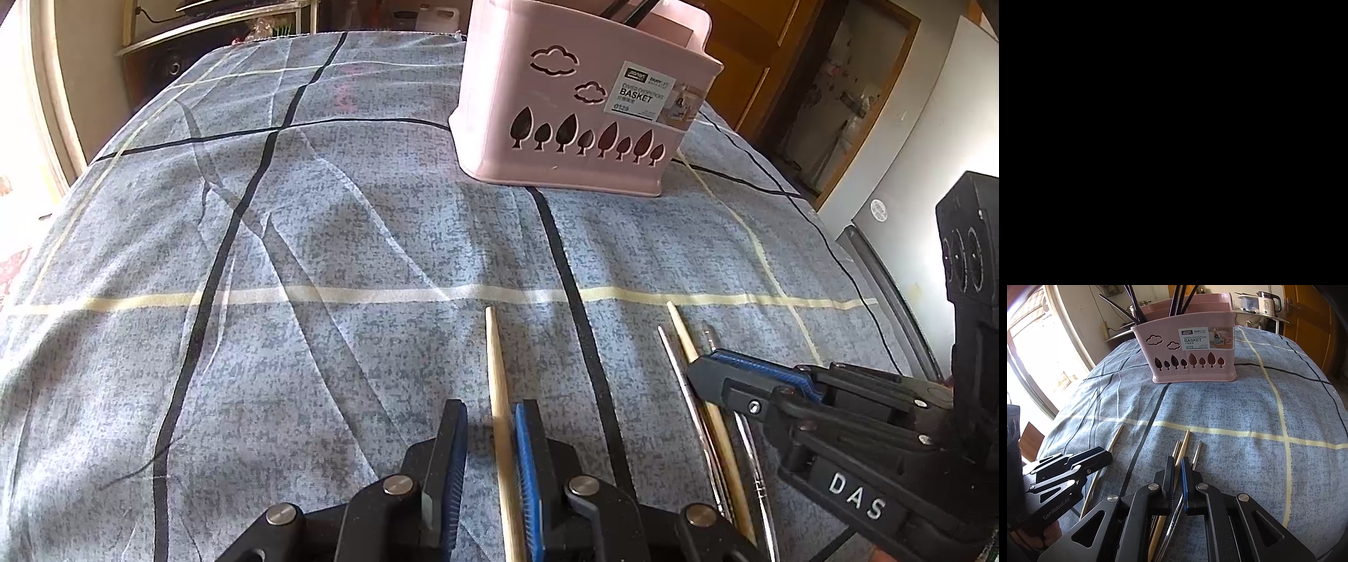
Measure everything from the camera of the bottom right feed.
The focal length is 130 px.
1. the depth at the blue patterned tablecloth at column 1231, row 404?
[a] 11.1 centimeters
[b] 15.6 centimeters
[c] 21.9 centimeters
b
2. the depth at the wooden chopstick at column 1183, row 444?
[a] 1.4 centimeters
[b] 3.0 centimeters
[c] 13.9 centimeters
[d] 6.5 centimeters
c
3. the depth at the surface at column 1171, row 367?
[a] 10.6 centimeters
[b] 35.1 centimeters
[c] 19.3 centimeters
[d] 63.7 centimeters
c
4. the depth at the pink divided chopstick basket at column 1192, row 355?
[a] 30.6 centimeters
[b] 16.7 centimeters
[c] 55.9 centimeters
b
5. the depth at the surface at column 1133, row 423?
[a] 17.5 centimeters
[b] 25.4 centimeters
a
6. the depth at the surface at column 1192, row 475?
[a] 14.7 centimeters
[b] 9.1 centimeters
b
